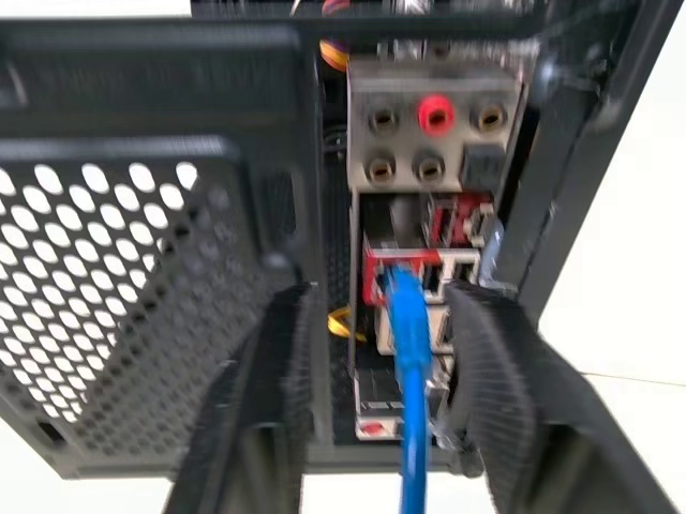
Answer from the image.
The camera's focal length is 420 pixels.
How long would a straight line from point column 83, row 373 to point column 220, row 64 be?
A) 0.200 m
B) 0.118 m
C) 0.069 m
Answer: B
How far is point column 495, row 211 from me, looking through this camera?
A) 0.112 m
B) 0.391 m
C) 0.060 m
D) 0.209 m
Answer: A
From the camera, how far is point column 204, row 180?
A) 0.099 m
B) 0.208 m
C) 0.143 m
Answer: A
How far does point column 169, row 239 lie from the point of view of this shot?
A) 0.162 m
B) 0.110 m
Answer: B
